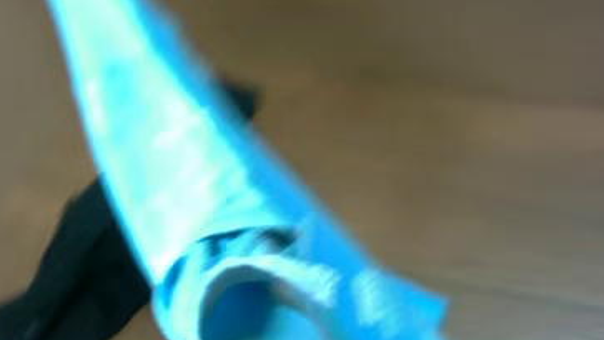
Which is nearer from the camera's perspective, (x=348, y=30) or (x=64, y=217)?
(x=348, y=30)

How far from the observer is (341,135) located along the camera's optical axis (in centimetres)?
80.7

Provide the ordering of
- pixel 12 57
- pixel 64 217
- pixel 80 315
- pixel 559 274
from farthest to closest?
pixel 12 57 > pixel 64 217 > pixel 80 315 > pixel 559 274

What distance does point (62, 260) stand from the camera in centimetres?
79.7

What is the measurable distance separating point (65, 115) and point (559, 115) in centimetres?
88.6

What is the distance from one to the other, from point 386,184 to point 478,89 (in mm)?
186

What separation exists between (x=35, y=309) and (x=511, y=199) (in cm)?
66.3

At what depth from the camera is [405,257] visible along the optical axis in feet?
2.12

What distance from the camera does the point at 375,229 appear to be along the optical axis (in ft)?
2.25

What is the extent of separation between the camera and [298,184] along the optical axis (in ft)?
2.54

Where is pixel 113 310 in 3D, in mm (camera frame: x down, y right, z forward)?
(193, -258, 708)

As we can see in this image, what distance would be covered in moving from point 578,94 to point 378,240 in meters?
0.30

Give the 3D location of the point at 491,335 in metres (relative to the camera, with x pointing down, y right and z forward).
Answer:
(0.170, 0.193, 0.558)

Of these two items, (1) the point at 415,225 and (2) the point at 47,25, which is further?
(2) the point at 47,25

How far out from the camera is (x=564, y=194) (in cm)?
63.6

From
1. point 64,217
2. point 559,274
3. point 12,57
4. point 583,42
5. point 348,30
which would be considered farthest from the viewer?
point 12,57

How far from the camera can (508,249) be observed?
24.16 inches

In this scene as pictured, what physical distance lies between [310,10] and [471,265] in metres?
0.41

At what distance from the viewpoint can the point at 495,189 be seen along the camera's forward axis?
0.67 meters

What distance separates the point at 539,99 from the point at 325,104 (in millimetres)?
298

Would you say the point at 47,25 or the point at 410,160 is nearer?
the point at 410,160

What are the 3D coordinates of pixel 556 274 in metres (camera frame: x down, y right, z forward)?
(0.109, 0.263, 0.580)

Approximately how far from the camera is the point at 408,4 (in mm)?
697
